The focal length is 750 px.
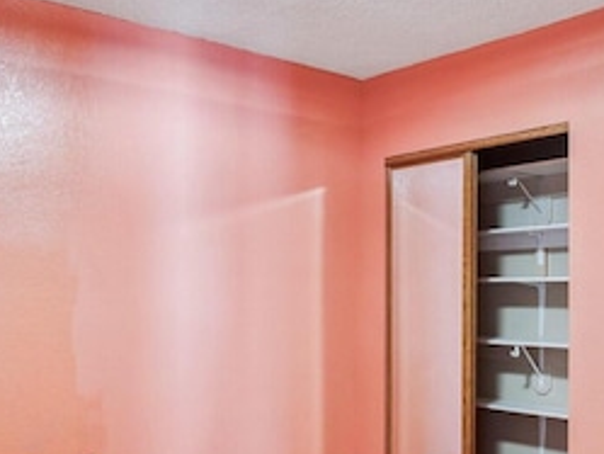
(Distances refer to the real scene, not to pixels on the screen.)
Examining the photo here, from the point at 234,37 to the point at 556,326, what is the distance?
2.54m

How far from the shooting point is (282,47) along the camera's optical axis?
174 inches

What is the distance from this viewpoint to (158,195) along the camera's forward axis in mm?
4033

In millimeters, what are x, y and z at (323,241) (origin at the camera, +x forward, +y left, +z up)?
(4771, -141, -106)

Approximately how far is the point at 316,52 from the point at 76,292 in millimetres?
1960

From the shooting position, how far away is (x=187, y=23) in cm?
403

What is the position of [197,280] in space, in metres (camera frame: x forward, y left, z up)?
(4.15, 0.57, -0.31)

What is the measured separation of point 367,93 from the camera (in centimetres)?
506

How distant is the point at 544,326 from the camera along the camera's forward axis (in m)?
4.60

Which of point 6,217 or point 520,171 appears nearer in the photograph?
point 6,217

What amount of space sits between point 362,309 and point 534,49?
1888 millimetres

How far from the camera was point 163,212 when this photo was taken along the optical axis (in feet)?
13.3

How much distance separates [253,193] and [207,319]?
2.61ft

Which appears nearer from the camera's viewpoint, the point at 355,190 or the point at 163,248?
the point at 163,248

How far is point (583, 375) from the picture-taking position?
367 centimetres

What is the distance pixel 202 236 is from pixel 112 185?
581 mm

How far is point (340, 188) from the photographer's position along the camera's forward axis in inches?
193

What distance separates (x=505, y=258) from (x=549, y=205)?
444mm

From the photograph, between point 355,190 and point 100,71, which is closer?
point 100,71

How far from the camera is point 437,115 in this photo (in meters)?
4.56

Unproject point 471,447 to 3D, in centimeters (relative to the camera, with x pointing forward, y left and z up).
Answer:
(425, -99, -129)
